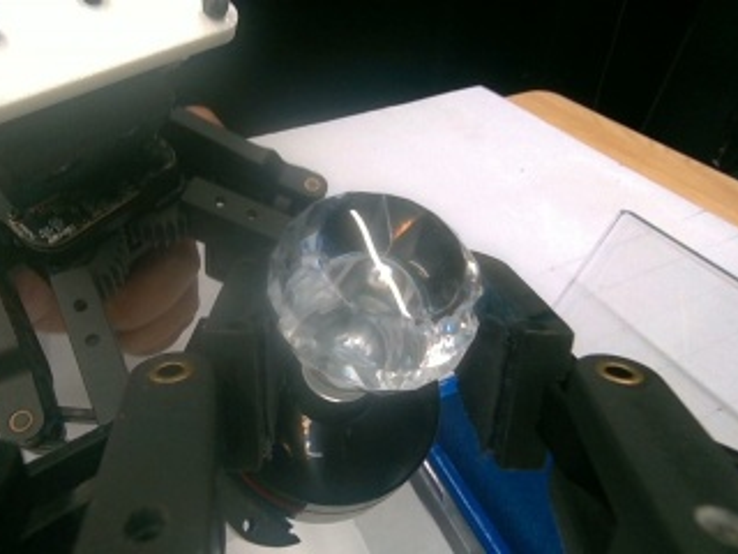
* **less depth (the spot at pixel x=702, y=458 vs the spot at pixel x=443, y=167):** The spot at pixel x=702, y=458
* **spatial distance the spot at pixel x=430, y=347 to the spot at pixel x=95, y=527:** 5 centimetres
* **the spot at pixel x=430, y=347 depth value:** 8 centimetres
* **sensor-to-spot at pixel x=31, y=28 distance:** 9 centimetres
* **the spot at pixel x=95, y=527 distance from viewpoint:** 4 centimetres
* **range to the spot at pixel x=81, y=47:** 9 centimetres
